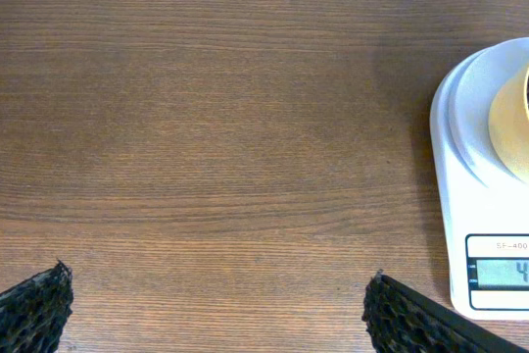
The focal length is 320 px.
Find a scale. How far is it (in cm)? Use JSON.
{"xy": [488, 199], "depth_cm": 24.2}
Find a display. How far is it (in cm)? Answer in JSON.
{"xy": [511, 273], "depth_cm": 23.5}
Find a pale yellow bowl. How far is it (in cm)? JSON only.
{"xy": [511, 127], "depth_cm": 21.8}
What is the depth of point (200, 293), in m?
0.252
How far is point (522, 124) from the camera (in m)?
0.213
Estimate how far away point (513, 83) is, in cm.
22.3
